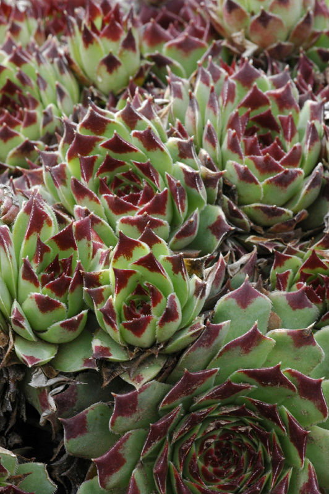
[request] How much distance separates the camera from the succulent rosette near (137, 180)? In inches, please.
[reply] 10.2 inches
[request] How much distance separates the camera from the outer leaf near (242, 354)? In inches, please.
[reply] 9.1 inches
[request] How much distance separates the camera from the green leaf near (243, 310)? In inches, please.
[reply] 9.5 inches
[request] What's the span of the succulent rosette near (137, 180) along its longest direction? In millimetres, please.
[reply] 61 millimetres
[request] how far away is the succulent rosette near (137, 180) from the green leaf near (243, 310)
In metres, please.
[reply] 0.055 metres
